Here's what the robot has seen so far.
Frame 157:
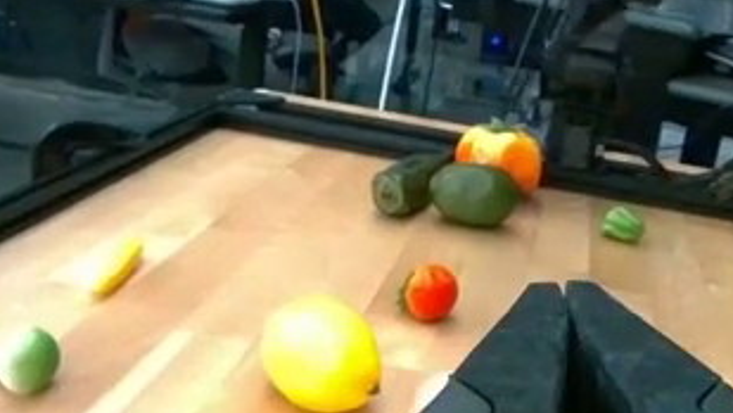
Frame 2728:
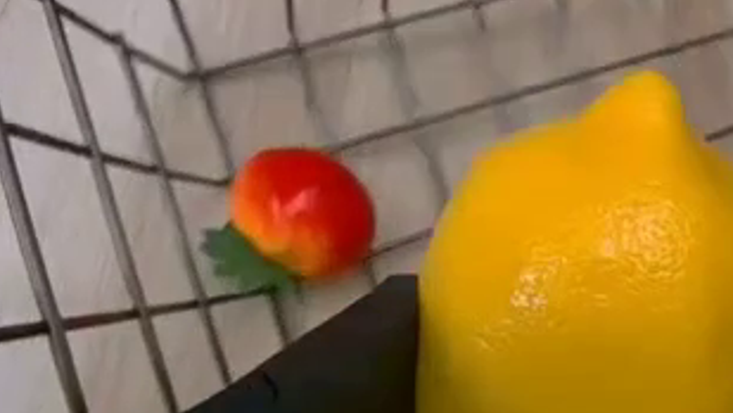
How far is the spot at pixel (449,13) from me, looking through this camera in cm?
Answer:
21.7 cm
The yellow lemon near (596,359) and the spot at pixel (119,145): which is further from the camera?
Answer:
The spot at pixel (119,145)
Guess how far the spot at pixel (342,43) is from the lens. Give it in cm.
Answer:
20.9 cm
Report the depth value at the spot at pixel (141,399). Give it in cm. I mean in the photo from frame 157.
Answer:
39.8 cm
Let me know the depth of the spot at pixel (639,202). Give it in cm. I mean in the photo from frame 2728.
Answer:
8.2 cm
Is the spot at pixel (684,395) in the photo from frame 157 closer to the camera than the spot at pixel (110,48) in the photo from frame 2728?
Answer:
Yep
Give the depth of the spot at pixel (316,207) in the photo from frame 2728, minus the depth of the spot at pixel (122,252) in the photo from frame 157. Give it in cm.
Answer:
-34.1 cm
